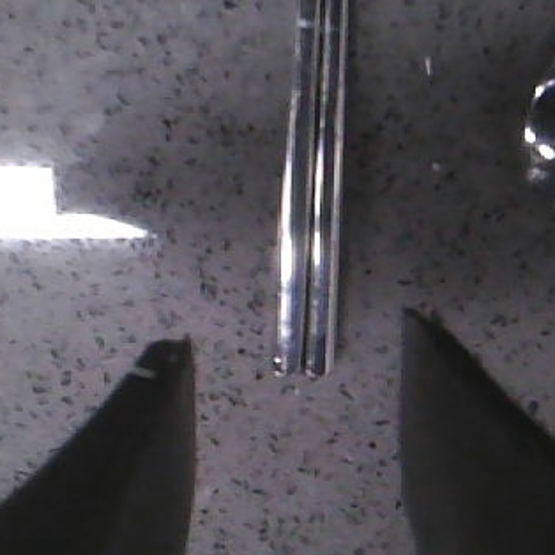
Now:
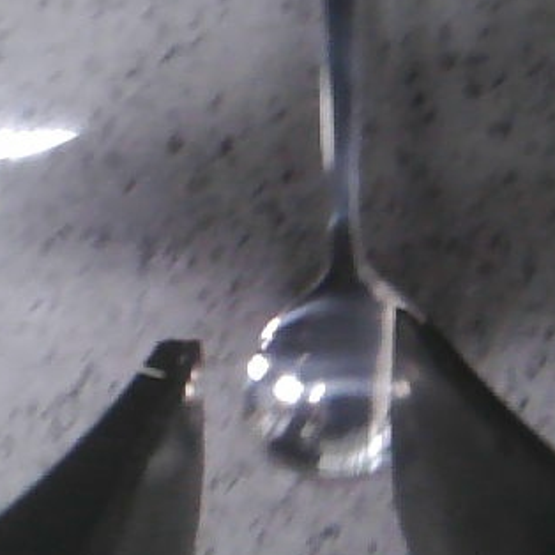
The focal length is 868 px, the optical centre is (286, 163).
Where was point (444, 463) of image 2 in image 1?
on the gripper
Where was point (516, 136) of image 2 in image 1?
out of view
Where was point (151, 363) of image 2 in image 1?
on the gripper
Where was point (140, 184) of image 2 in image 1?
out of view
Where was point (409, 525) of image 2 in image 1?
on the gripper
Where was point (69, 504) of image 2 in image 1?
on the gripper
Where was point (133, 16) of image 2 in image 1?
out of view
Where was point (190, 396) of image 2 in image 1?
on the gripper
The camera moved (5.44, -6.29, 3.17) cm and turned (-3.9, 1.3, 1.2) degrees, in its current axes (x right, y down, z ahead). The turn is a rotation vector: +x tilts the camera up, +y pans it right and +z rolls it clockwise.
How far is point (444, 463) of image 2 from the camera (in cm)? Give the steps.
Match in image 1: it moves with the camera, so can't triangulate
Depth by eye ≈ 8.7 cm
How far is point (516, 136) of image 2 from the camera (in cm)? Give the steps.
Match in image 1: out of view, so can't triangulate
Depth by eye ≈ 15.9 cm
